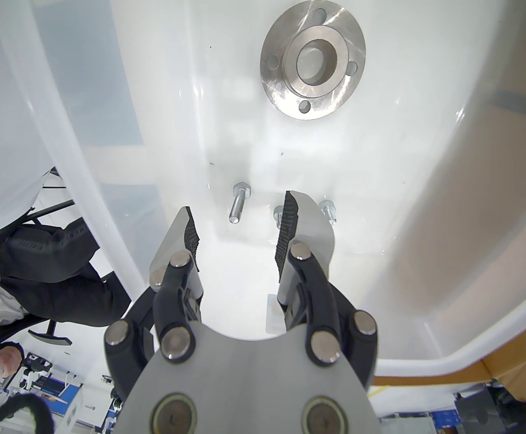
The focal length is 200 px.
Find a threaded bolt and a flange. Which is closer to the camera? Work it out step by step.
Threaded bolt: pixel (327, 207), depth ≈ 15.8 cm
Flange: pixel (313, 51), depth ≈ 9.7 cm
Comparison: 9.7 < 15.8
Answer: flange
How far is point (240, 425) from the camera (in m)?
0.043
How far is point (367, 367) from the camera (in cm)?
5.7
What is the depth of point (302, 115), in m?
0.120
